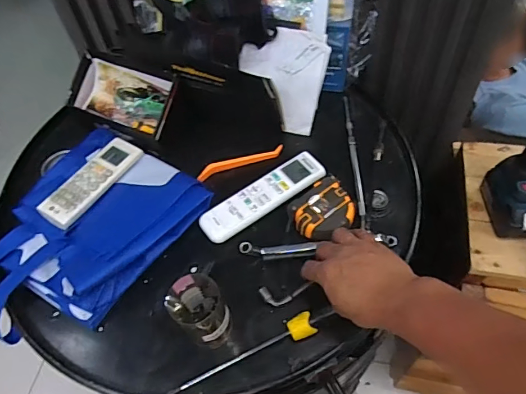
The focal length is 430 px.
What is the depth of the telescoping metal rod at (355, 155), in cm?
61.1
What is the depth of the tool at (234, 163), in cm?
61.6
